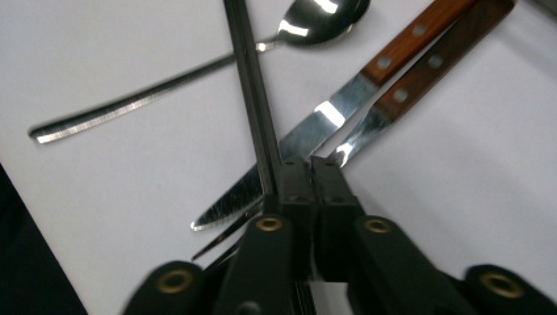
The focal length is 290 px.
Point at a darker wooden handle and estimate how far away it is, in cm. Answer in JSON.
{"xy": [424, 36], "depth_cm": 14.2}
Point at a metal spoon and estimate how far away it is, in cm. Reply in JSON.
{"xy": [318, 20], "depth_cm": 14.6}
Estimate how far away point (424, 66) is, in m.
0.137
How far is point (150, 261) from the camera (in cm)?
12.0
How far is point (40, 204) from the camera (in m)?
0.131
